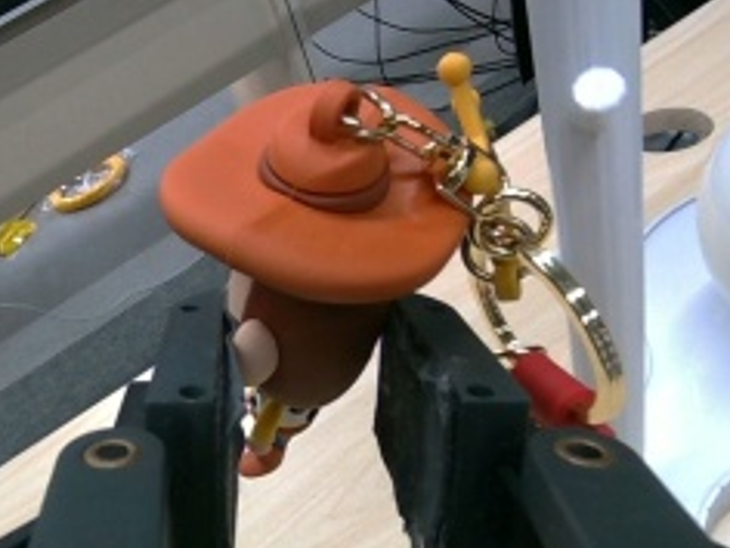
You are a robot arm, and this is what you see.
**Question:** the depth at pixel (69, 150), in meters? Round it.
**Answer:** About 1.53 m.

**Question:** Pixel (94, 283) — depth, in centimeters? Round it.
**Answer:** Somewhere near 182 cm.

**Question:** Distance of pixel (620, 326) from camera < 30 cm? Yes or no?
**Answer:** Yes.

